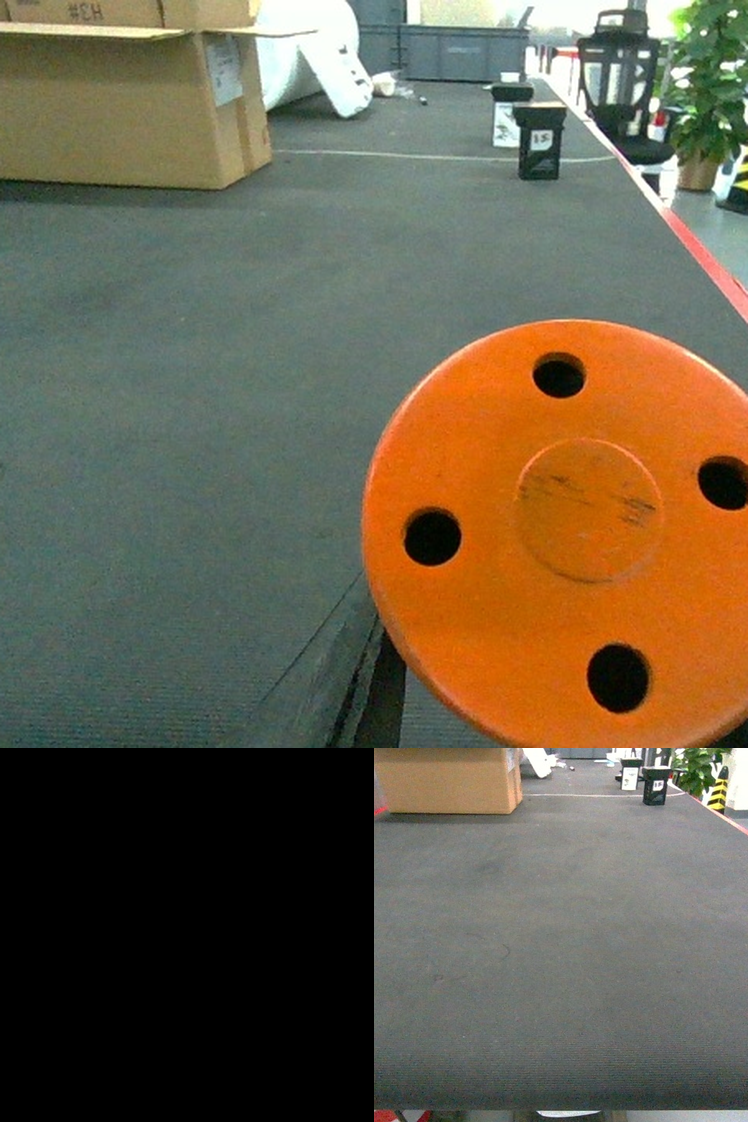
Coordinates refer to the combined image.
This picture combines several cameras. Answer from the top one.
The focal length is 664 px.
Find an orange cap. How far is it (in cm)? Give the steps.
Location: (586, 535)
Edge pixels: (493, 735), (684, 352)
Apparent size = sqrt((684 - 493)**2 + (735 - 352)**2) = 428 px
True size ~ 4.3 cm
Depth = focal length * true size / apparent size = 664 * 4.3 / 428 = 6.7 cm
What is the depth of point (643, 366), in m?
0.069
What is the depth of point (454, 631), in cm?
6.6
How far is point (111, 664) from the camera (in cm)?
34.2
